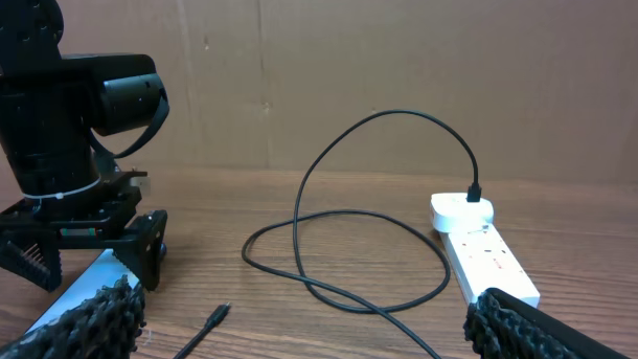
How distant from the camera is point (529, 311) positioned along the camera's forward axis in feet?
0.252

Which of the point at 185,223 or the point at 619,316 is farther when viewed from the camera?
the point at 185,223

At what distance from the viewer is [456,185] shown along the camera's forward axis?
0.569 meters

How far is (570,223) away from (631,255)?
0.240ft

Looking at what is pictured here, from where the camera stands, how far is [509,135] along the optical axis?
22.31 inches

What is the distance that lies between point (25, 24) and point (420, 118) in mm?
511

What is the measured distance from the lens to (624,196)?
0.523 meters

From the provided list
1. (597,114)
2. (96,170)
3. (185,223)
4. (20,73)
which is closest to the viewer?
(20,73)

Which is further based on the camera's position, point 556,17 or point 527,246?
point 556,17

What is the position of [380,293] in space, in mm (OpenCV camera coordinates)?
(63, 117, 349)

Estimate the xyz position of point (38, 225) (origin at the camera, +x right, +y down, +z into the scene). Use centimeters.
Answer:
(-23.4, 3.8, 27.7)

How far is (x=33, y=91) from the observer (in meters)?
0.252

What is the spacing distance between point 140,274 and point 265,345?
0.439 ft

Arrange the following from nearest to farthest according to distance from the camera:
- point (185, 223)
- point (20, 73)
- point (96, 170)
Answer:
1. point (20, 73)
2. point (96, 170)
3. point (185, 223)

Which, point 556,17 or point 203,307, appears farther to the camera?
point 556,17

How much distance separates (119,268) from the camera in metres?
0.358

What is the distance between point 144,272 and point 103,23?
0.504 m

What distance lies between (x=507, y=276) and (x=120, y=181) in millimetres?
389

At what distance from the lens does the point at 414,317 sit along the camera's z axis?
0.320 metres

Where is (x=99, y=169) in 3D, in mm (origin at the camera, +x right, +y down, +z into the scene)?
(-205, -10, 313)

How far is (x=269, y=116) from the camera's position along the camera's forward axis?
0.614 meters

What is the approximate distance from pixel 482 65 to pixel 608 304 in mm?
362

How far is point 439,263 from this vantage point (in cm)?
39.0
